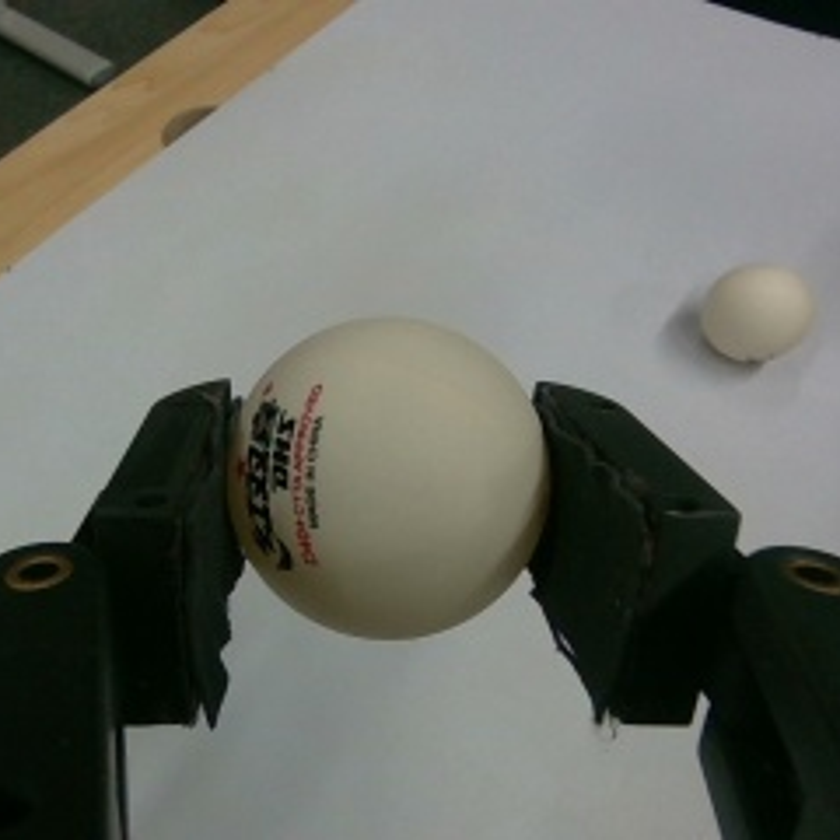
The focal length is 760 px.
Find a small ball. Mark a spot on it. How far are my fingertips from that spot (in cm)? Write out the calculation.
Where the fingertips would meet: pixel (376, 471), depth: about 11.4 cm
Small ball: pixel (754, 313), depth: about 29.3 cm
Forward = object depth - fingertip depth = 29.3 - 11.4 = 17.9 cm
Right of the fingertips: about 16.2 cm
Down from the fingertips: about -4.9 cm
Straight-line distance = sqrt(forward^2 + right^2 + down^2) = sqrt(17.9^2 + 16.2^2 + (-4.9)^2) = 24.6 cm
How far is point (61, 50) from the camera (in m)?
1.565
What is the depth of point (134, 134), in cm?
45.8
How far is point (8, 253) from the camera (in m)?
0.408
